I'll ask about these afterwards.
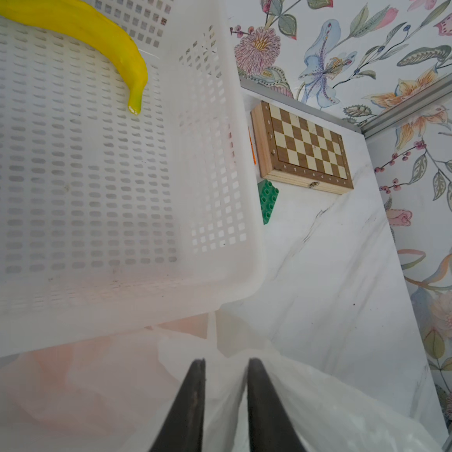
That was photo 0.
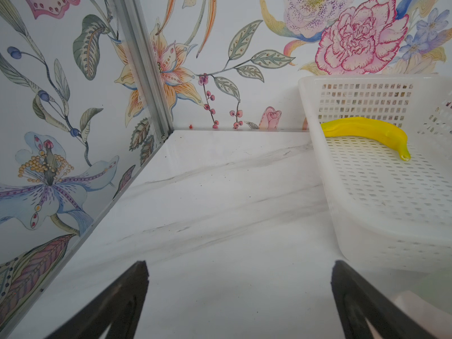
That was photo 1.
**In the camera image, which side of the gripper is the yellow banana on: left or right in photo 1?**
Right

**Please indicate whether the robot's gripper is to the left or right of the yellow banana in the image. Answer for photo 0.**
Right

